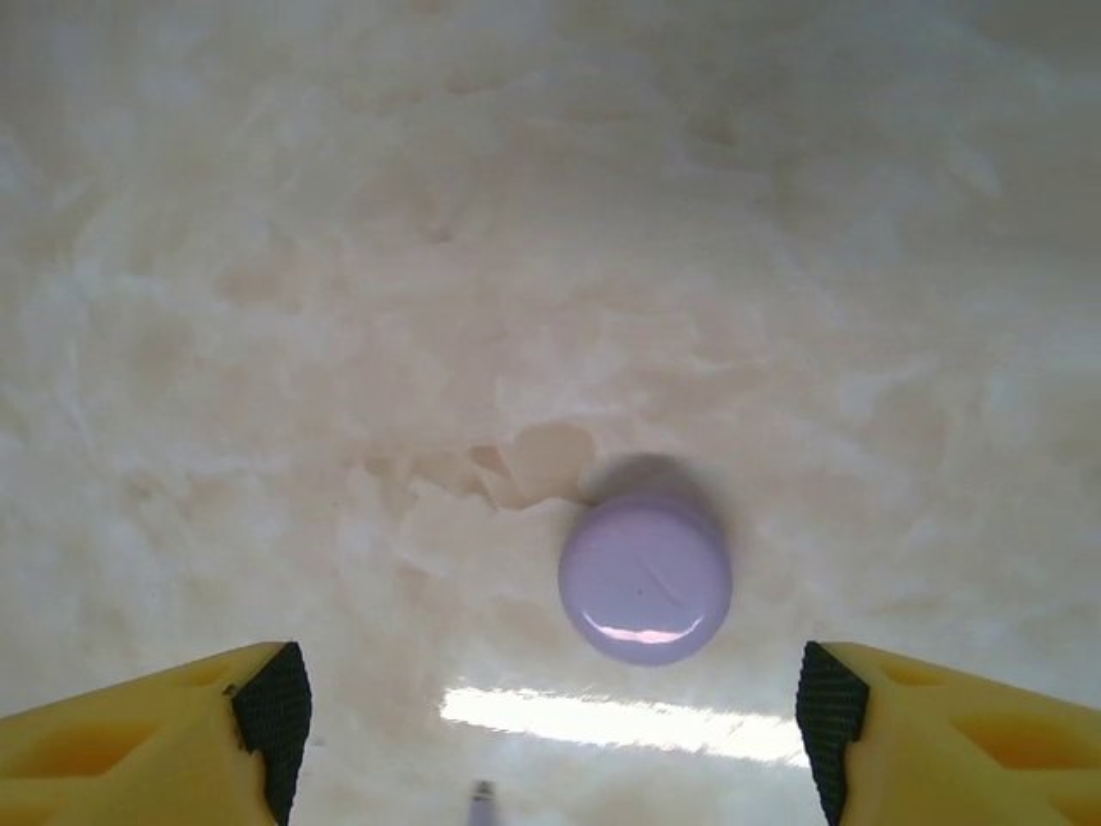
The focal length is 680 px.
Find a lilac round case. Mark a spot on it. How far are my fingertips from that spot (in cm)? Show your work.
Where the fingertips would meet: at (555, 675), depth ≈ 9.3 cm
Lilac round case: at (644, 568), depth ≈ 18.7 cm
Ahead = object depth − fingertip depth = 18.7 − 9.3 = 9.4 cm
Right of the fingertips ≈ 2.5 cm
Down from the fingertips ≈ 0.6 cm
Distance = √(ahead² + right² + down²) = √(9.4² + 2.5² + 0.6²) = 9.7 cm
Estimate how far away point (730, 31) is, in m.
0.185
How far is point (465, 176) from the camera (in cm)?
20.5
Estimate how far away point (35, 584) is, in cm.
25.6
